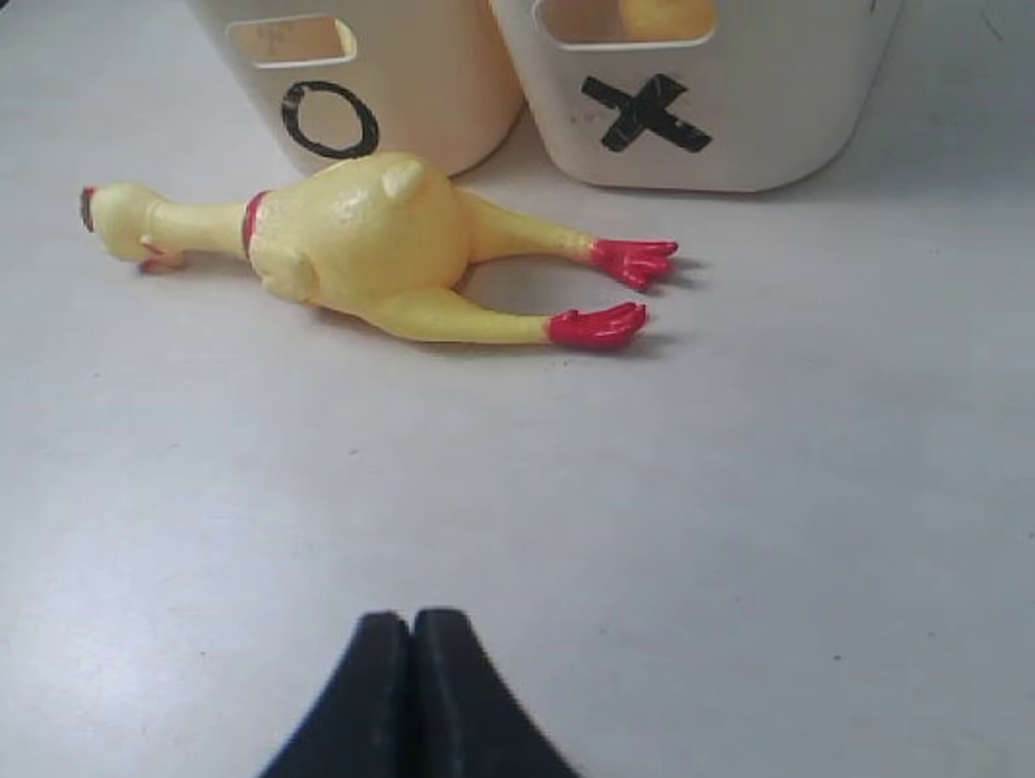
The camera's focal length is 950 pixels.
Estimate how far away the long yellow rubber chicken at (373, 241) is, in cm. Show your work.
Actual size ~ 8.4 cm
Endpoints: (353, 317), (398, 153)
Apparent size = sqrt((398 - 353)**2 + (317 - 153)**2) = 170 px
Distance from the camera = focal length * actual size / apparent size = 950 * 8.4 / 170 = 46.9 cm
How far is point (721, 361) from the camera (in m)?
0.418
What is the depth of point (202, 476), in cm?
49.2
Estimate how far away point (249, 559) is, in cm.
44.8
